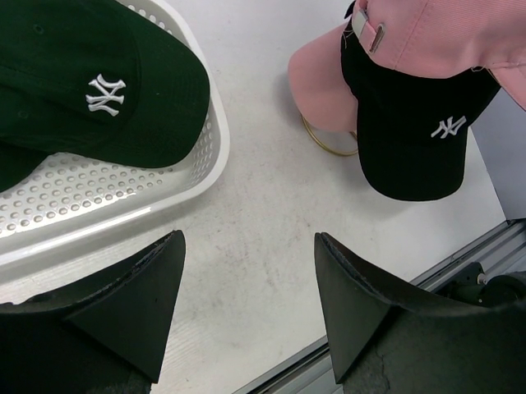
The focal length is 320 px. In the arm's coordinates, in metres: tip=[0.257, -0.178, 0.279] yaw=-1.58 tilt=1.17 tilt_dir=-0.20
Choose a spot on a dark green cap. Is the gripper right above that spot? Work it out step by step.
Dark green cap: at (99, 85)
Spot straight below the gripper: (165, 262)
Offset right in the image: about -0.085 m
Offset up in the image: about 0.140 m
Image right, in the arm's axes = (cos(yaw), sin(yaw)) = (cos(-1.58), sin(-1.58)) = (-0.009, -1.000)
Image up, in the arm's axes = (-sin(yaw), cos(yaw)) = (1.000, -0.009)
Move = offset right * image right + offset up * image up = -0.085 * (-0.009, -1.000) + 0.140 * (1.000, -0.009) = (0.141, 0.084) m
New position = tip + move = (0.257, -0.178) + (0.141, 0.084) = (0.398, -0.094) m
Length of the move = sqrt(0.141^2 + 0.084^2) = 0.164 m
Lined up (within 0.02 m)? 0.164 >= 0.02, so no
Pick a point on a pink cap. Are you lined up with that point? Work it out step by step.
Pink cap: at (325, 102)
Spot straight below the gripper: (165, 262)
Offset right in the image: about 0.174 m
Offset up in the image: about 0.211 m
Image right, in the arm's axes = (cos(yaw), sin(yaw)) = (cos(-1.58), sin(-1.58)) = (-0.009, -1.000)
Image up, in the arm's axes = (-sin(yaw), cos(yaw)) = (1.000, -0.009)
Move = offset right * image right + offset up * image up = 0.174 * (-0.009, -1.000) + 0.211 * (1.000, -0.009) = (0.209, -0.176) m
New position = tip + move = (0.257, -0.178) + (0.209, -0.176) = (0.466, -0.354) m
Length of the move = sqrt(0.209^2 + (-0.176)^2) = 0.273 m
Lined up (within 0.02 m)? 0.273 >= 0.02, so no
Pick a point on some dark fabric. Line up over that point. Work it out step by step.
Dark fabric: at (409, 164)
Spot straight below the gripper: (165, 262)
Offset right in the image: about 0.274 m
Offset up in the image: about 0.128 m
Image right, in the arm's axes = (cos(yaw), sin(yaw)) = (cos(-1.58), sin(-1.58)) = (-0.009, -1.000)
Image up, in the arm's axes = (-sin(yaw), cos(yaw)) = (1.000, -0.009)
Move = offset right * image right + offset up * image up = 0.274 * (-0.009, -1.000) + 0.128 * (1.000, -0.009) = (0.126, -0.275) m
New position = tip + move = (0.257, -0.178) + (0.126, -0.275) = (0.383, -0.453) m
Length of the move = sqrt(0.126^2 + (-0.275)^2) = 0.302 m
Already lined up (within 0.02 m)? 0.302 >= 0.02, so no
